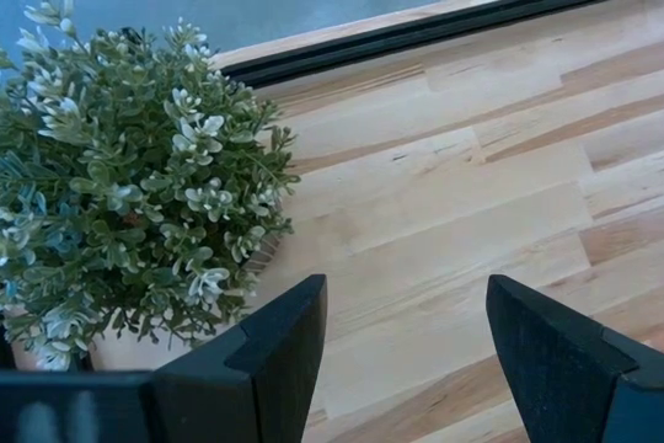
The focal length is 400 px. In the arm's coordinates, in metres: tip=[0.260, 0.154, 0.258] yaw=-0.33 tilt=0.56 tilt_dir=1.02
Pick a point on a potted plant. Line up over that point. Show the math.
Potted plant: pixel (116, 185)
Spot straight below the gripper: (350, 301)
Offset right in the picture ≈ -0.107 m
Offset up in the picture ≈ 0.044 m
Picture right, in the arm's axes = (cos(yaw), sin(yaw)) = (cos(-0.33), sin(-0.33)) = (0.946, -0.324)
Picture up, in the arm's axes = (-sin(yaw), cos(yaw)) = (0.324, 0.946)
Move = offset right × picture right + offset up × picture up = -0.107 × (0.946, -0.324) + 0.044 × (0.324, 0.946) = (-0.087, 0.076) m
Goal = tip + move = (0.260, 0.154) + (-0.087, 0.076) = (0.173, 0.230) m
Distance to move = √((-0.087)² + 0.076²) = 0.116 m
Already lined up (within 0.02 m)? 0.116 ≥ 0.02, so no
